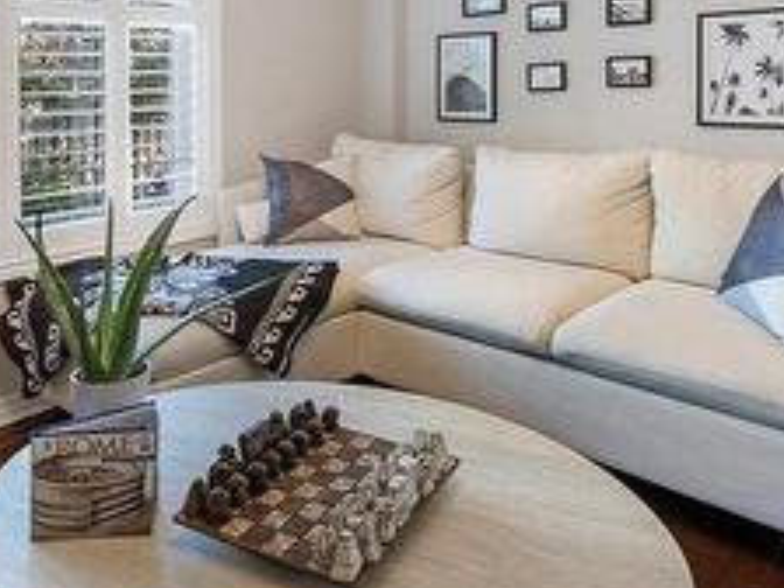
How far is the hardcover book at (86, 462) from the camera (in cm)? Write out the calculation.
Edges: (94, 415), (93, 538)
Actual size: about 18.9 cm
Apparent size = sqrt((94 - 93)^2 + (538 - 415)^2) = 123 px
Focal length: about 840 px
Depth = focal length * actual size / apparent size = 840 * 18.9 / 123 = 129.1 cm
